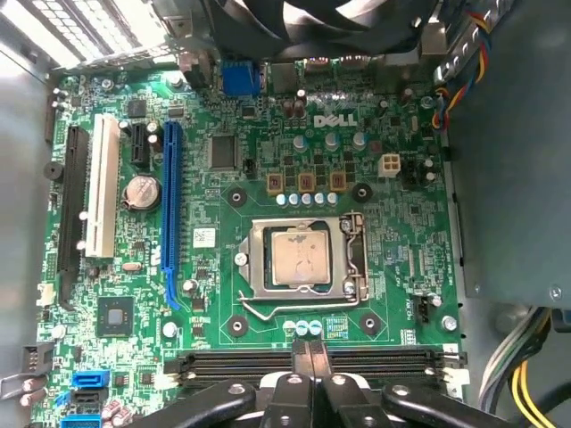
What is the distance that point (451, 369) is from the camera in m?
0.177

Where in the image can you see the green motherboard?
(206, 293)

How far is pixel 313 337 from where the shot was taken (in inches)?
7.73

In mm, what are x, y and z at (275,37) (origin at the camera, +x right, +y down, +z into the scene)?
(-5, -84, 164)

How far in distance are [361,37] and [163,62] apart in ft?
0.426

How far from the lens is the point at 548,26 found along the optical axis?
13.2cm

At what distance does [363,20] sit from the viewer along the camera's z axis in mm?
155

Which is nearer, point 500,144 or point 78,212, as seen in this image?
point 500,144

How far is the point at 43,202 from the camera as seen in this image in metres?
0.217

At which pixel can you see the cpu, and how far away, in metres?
(302, 255), 0.199 metres

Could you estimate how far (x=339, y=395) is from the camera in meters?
0.100

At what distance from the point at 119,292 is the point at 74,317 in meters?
0.030

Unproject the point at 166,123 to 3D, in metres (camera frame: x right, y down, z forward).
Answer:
(-0.072, -0.057, 0.211)

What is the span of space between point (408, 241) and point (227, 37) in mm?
143

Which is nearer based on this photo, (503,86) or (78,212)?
(503,86)

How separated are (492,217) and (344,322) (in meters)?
0.095

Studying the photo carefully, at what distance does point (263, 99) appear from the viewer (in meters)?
0.220

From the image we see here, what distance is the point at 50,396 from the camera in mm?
198

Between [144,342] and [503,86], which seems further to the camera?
[144,342]
